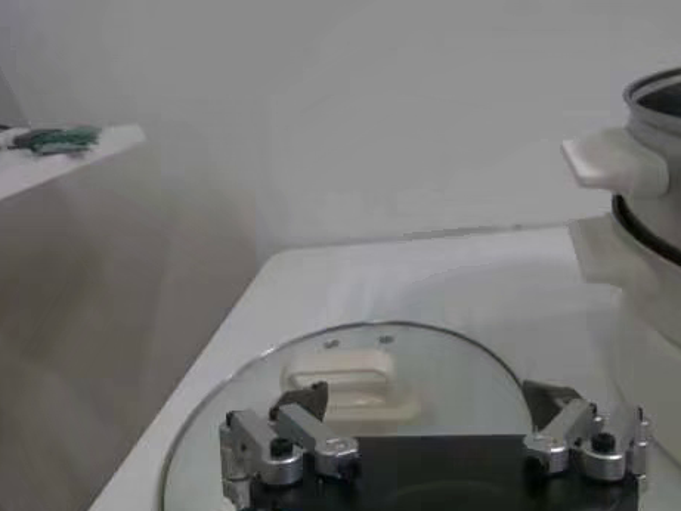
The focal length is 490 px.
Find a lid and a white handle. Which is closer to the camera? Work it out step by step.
Lid: pixel (424, 368), depth ≈ 43.2 cm
White handle: pixel (615, 164), depth ≈ 26.7 cm
Depths: 26.7 < 43.2
Answer: white handle
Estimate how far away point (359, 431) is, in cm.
36.6
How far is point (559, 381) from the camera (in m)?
0.406
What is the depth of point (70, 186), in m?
0.699
